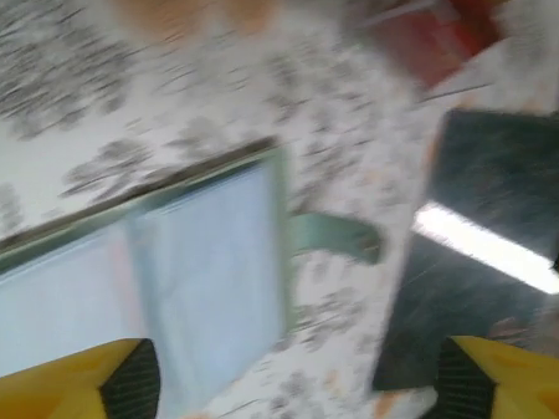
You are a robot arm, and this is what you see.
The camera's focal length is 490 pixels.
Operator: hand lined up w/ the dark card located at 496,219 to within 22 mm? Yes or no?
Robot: no
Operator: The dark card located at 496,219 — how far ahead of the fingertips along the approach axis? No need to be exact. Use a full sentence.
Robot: Along the gripper's pointing direction, the dark card located at 496,219 lies ahead of the fingertips by 0.04 m.
